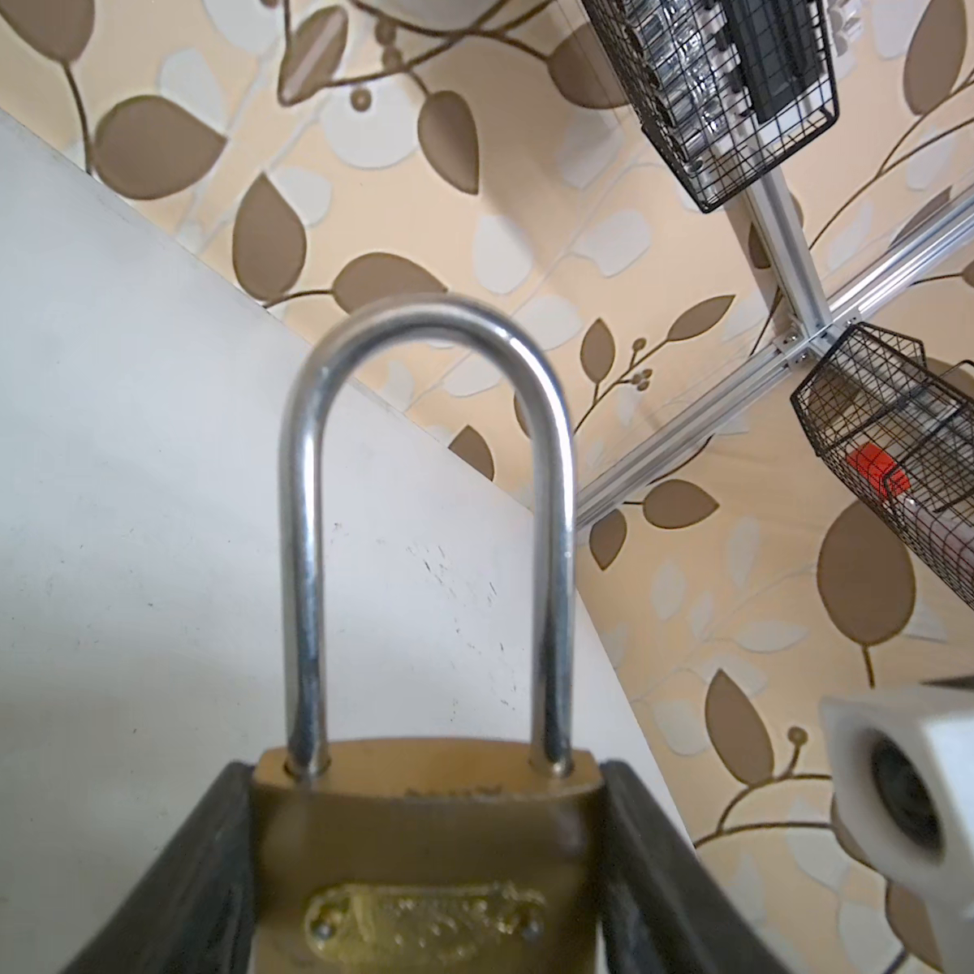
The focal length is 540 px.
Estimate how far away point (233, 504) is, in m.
0.310
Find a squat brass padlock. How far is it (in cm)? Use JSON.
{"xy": [426, 854], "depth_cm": 7.9}
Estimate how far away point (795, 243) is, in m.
0.582
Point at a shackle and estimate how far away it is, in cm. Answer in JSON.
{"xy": [399, 319], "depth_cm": 8.2}
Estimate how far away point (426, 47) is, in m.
0.430
